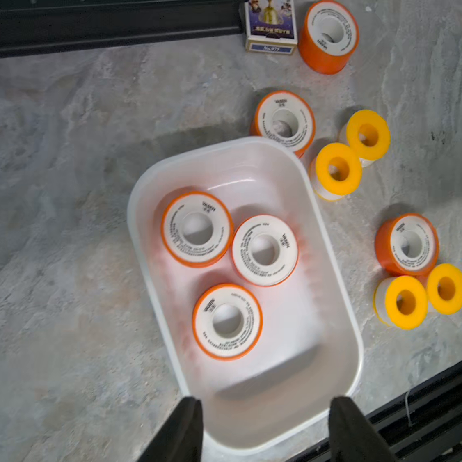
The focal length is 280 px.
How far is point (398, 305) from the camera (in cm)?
33.4
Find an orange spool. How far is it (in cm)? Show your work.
Location: (329, 35)
Opposite edges: (304, 23), (352, 52)
Apparent size = √((352 − 304)² + (52 − 23)²) = 56 px
Actual size ≈ 6.6 cm
Distance from the camera = focal length × actual size ÷ apparent size = 280 × 6.6 ÷ 56 = 33.0 cm
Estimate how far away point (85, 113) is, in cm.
28.2
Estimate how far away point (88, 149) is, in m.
0.280
